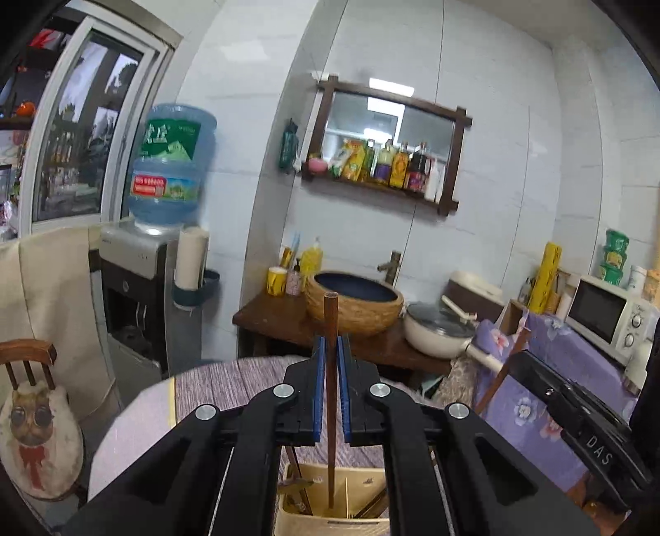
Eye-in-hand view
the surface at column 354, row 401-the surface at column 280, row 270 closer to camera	the surface at column 354, row 401
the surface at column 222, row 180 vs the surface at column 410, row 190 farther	the surface at column 410, row 190
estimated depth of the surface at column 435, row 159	97.7 cm
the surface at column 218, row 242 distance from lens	83.2 cm
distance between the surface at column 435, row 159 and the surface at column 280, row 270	86.1 cm
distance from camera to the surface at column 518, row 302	111.6 cm
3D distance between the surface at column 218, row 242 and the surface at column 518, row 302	148.5 cm
